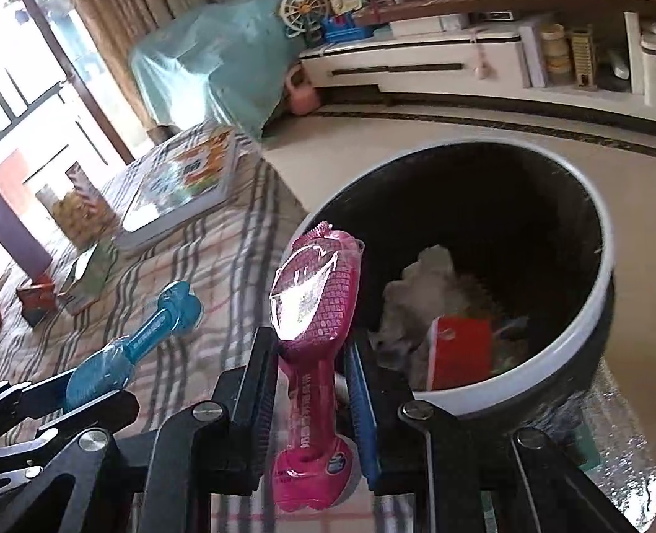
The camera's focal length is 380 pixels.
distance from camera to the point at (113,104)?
222 centimetres
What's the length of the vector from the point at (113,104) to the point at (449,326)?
283 centimetres
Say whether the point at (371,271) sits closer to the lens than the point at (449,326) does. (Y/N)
N
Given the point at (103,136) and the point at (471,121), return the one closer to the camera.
The point at (471,121)
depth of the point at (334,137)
160 centimetres
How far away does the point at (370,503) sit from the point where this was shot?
16 centimetres
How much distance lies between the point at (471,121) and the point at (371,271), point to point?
120 centimetres
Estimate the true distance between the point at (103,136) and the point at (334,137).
181 centimetres
